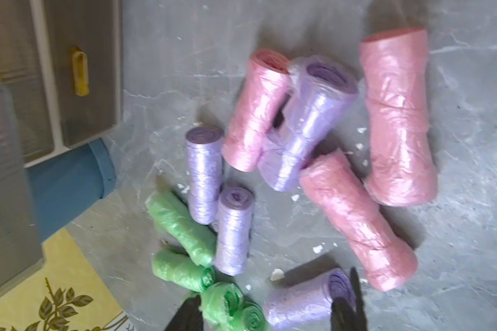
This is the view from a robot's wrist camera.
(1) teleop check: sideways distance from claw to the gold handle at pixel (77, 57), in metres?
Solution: left: 0.188 m
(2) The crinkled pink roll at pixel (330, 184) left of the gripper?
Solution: no
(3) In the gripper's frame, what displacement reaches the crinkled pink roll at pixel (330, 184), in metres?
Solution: right: 0.051 m, down: 0.044 m, forward: 0.130 m
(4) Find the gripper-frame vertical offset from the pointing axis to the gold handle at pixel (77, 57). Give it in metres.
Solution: up: 0.013 m
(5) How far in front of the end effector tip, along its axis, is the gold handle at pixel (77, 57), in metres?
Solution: 0.256 m
